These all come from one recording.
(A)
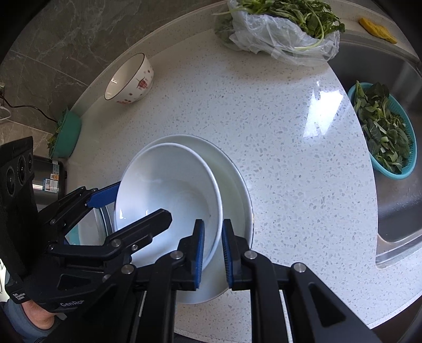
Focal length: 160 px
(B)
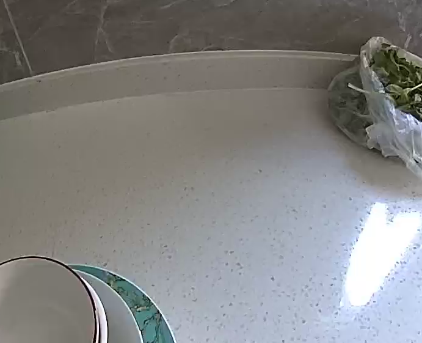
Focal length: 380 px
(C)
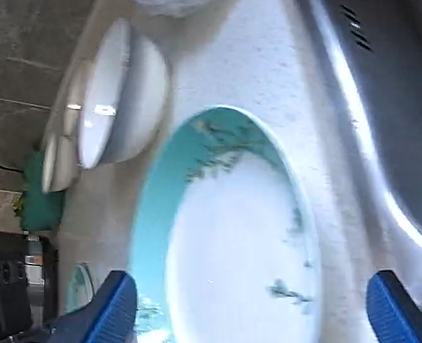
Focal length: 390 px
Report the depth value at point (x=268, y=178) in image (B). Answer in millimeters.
384 mm

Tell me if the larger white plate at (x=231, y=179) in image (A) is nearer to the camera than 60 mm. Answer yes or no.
no

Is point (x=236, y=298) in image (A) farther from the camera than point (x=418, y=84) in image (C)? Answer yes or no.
no

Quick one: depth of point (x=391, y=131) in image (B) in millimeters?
358 mm

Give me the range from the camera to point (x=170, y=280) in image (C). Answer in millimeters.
275 mm

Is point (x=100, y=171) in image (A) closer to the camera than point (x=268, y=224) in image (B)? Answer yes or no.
yes

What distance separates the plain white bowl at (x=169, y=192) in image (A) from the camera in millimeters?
167 mm

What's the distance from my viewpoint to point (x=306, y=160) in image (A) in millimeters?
128 mm

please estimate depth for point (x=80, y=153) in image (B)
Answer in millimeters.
425 mm

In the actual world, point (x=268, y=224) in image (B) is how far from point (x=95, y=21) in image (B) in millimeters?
335 mm

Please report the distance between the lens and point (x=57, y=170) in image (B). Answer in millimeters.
407 mm

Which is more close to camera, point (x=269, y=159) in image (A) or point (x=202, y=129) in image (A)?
point (x=269, y=159) in image (A)

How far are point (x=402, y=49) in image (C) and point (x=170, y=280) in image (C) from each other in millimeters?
238 mm

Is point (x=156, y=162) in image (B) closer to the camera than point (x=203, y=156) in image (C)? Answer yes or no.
no

